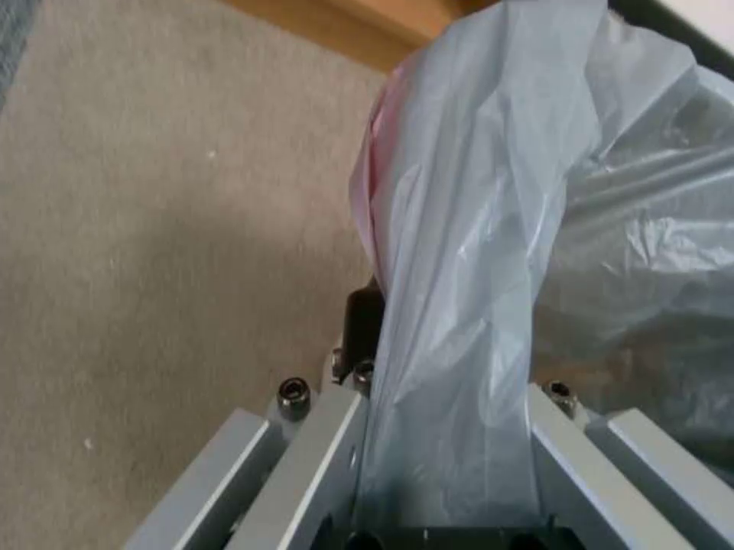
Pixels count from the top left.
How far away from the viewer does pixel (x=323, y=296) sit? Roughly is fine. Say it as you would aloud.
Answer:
three hundred fifty-eight millimetres
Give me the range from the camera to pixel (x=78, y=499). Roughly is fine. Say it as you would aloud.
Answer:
two hundred forty-eight millimetres
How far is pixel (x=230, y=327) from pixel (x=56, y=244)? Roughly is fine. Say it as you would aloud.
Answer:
one hundred thirty-four millimetres
